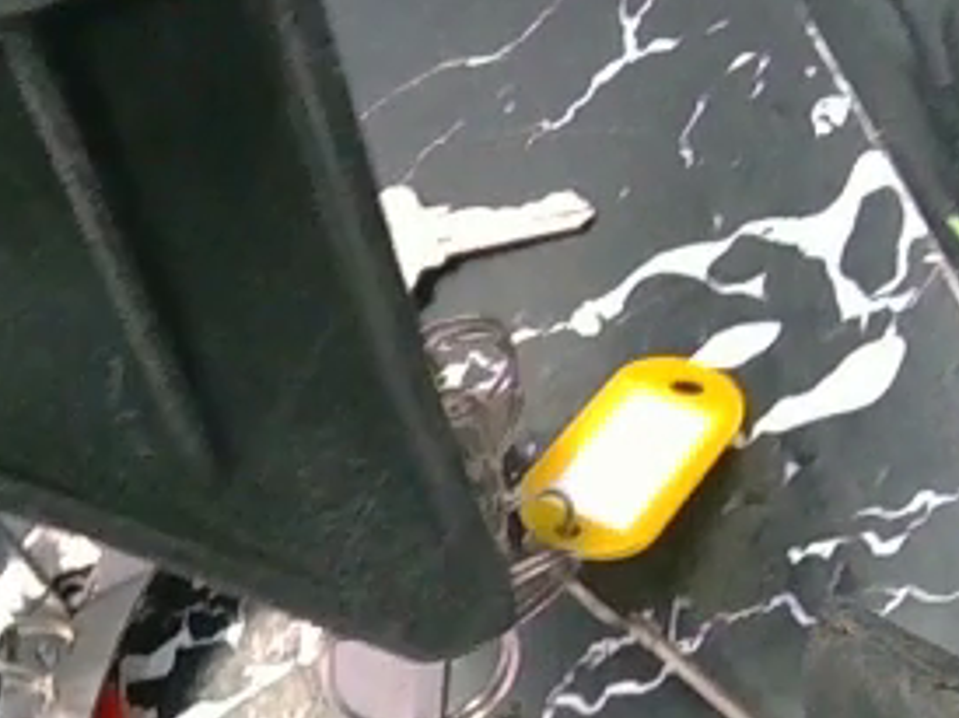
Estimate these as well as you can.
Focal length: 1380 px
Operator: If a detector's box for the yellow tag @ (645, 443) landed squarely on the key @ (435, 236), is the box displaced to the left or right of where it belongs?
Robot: Left.
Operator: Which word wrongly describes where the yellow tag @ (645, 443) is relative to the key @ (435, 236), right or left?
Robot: Left.
